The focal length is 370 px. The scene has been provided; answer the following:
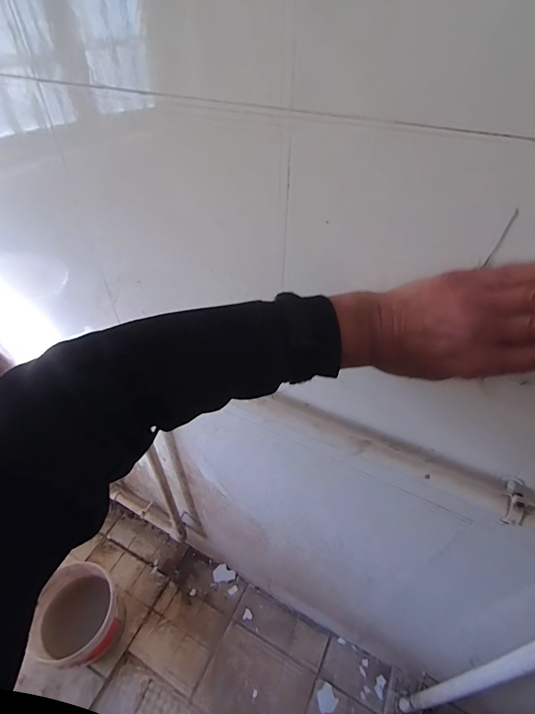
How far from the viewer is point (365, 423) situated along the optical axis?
0.533 m

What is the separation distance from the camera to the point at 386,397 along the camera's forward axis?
521mm

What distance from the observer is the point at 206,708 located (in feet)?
3.577

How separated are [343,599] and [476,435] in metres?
0.713

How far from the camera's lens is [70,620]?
1.088 m

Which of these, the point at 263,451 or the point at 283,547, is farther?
the point at 283,547

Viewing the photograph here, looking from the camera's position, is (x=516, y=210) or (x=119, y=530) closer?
(x=516, y=210)

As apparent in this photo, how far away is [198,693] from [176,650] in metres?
0.132

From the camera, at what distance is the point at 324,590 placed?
0.970 meters

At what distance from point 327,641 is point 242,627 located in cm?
28.3

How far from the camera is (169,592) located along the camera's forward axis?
129.8 centimetres

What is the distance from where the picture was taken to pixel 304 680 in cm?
112.6

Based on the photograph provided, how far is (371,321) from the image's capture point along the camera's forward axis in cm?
30.7

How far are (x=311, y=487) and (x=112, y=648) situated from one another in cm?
103.1

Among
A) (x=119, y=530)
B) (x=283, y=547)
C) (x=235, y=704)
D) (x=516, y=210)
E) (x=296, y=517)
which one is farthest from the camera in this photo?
(x=119, y=530)

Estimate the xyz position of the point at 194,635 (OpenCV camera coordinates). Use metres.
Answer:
(-0.239, 0.908, 1.204)

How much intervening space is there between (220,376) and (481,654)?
90.2cm

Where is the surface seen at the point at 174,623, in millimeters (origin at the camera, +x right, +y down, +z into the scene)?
(-308, 886, 1229)

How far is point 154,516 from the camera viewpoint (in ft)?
4.071

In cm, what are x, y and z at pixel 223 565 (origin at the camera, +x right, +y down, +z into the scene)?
(-15.9, 75.0, 133.2)

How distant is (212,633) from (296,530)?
706 millimetres

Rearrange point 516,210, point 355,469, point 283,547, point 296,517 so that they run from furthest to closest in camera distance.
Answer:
1. point 283,547
2. point 296,517
3. point 355,469
4. point 516,210

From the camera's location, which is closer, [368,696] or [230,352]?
[230,352]
